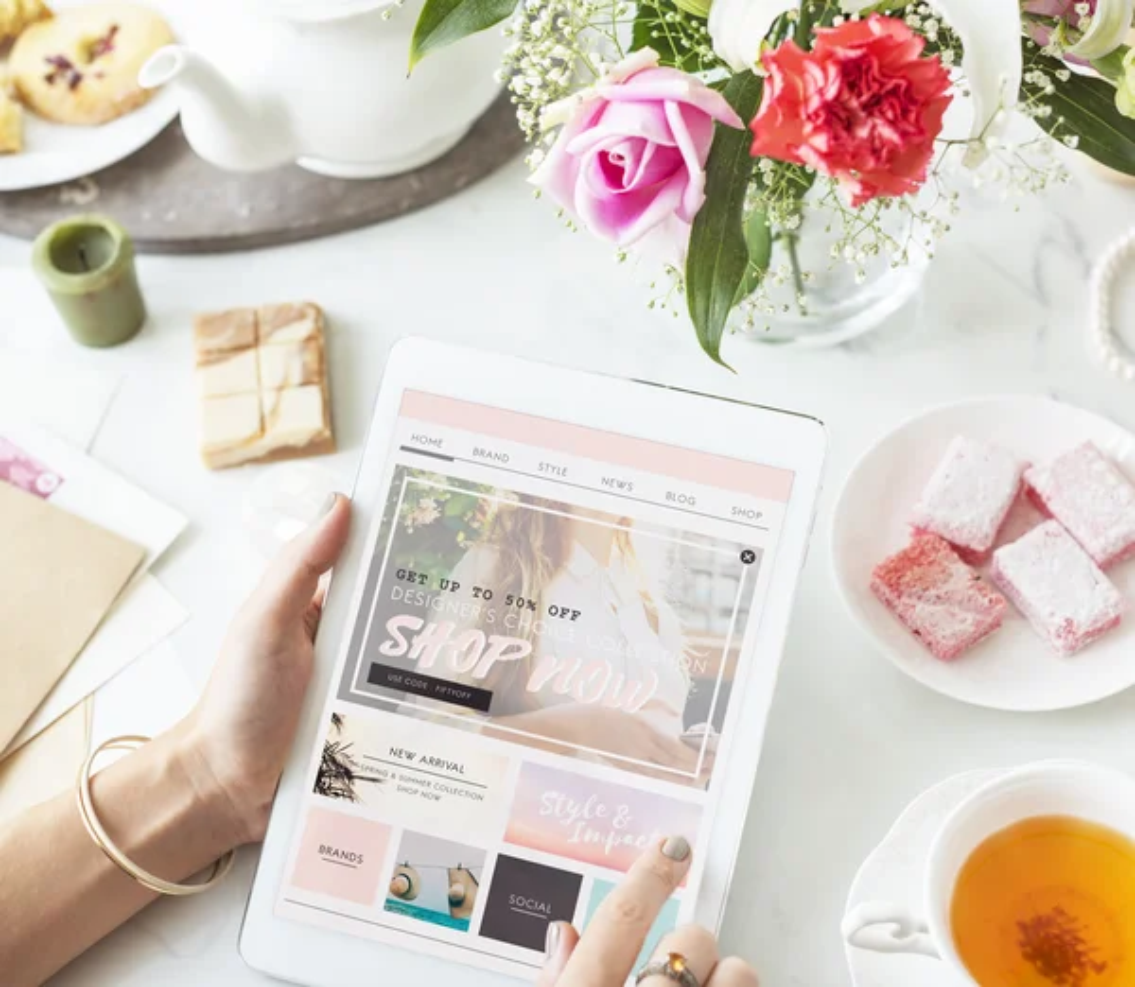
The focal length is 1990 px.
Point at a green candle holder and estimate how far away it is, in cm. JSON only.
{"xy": [91, 278], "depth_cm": 81.3}
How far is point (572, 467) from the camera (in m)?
0.733
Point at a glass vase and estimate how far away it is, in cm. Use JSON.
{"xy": [833, 284], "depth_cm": 83.3}
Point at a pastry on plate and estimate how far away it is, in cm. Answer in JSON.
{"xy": [939, 596], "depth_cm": 75.8}
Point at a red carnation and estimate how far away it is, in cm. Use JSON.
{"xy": [855, 106], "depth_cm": 57.9}
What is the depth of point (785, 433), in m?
0.720
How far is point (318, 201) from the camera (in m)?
0.873
